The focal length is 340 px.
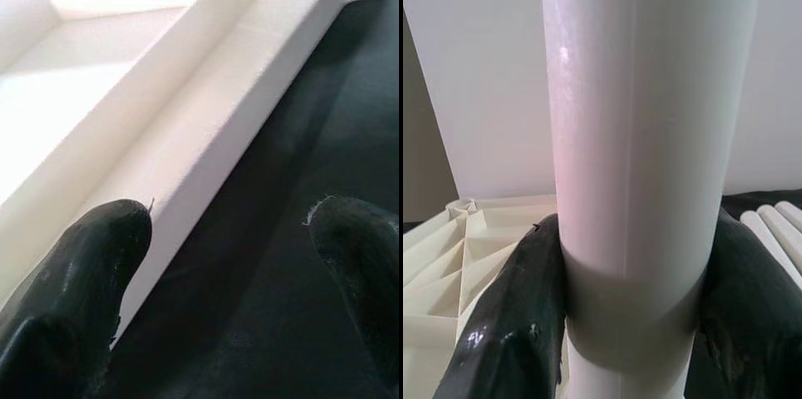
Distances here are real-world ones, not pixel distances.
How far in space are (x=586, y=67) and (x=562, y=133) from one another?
13 millimetres

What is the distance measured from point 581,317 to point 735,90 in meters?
0.056

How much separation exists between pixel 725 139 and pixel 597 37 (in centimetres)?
2.9

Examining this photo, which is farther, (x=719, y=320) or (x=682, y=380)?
(x=682, y=380)

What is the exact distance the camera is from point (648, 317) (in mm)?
69

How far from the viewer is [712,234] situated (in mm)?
68

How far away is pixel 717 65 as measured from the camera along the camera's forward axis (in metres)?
0.055

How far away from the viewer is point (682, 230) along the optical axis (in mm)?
61

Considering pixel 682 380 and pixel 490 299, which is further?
pixel 682 380

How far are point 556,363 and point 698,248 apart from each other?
0.115ft

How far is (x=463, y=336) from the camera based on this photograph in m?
0.060

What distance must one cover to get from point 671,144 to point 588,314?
4.1 cm

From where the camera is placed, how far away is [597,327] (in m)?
0.073

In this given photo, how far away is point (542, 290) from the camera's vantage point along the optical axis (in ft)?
0.202

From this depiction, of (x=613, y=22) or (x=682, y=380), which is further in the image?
(x=682, y=380)

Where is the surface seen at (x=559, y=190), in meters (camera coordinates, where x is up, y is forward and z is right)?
(0.002, 0.068, -0.009)

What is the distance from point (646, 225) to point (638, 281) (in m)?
0.012

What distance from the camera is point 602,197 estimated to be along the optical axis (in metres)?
0.060

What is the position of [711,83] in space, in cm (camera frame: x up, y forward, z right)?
(1.9, 5.5, 1.8)

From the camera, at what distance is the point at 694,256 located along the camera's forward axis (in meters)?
0.065

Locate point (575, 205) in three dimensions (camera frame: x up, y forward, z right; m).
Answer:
(-0.001, 0.064, -0.005)
